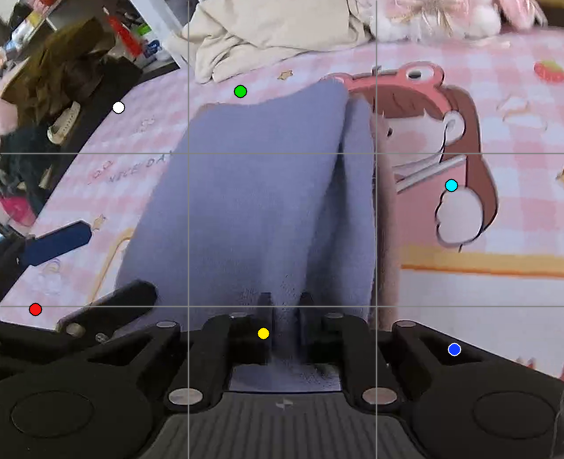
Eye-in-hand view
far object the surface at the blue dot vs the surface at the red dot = surface at the red dot
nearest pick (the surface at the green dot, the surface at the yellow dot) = surface at the yellow dot
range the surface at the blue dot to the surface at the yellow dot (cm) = 5.4
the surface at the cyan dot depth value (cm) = 20.7
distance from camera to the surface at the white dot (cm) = 61.0
